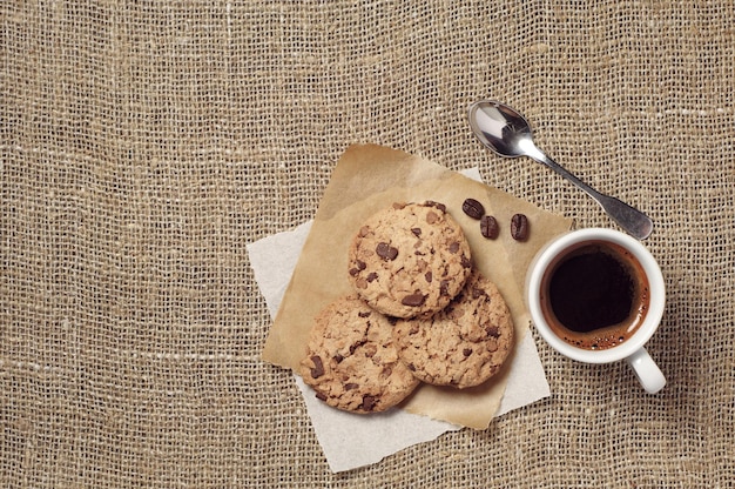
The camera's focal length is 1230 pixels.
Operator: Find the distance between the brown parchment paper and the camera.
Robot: 62.4 cm.
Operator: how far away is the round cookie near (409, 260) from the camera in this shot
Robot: 59.8 cm.
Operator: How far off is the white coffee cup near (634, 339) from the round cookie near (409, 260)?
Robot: 11.3 cm.
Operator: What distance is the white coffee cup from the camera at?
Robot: 57.8 cm.
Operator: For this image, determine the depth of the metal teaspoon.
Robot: 62.1 cm.
